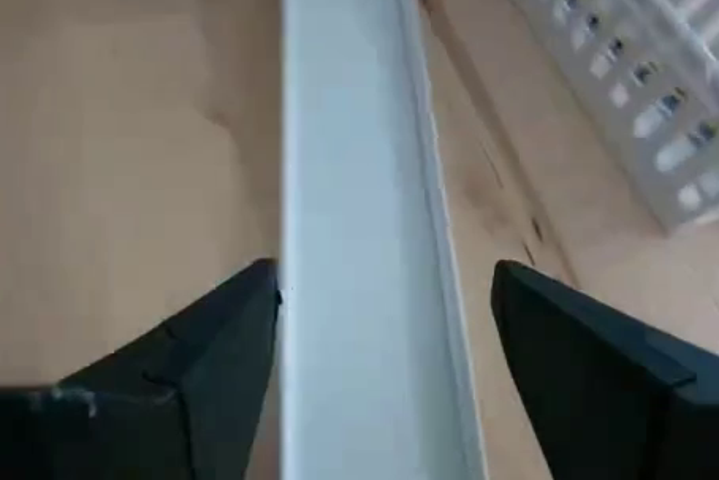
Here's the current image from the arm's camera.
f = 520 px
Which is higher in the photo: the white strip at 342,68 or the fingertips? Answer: In the photo, the white strip at 342,68 appears higher than the fingertips.
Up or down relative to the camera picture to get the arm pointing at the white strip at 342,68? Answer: It's up.
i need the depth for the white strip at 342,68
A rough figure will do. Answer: Depth: 19 cm.
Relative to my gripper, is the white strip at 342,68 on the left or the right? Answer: Left, judging by the image.
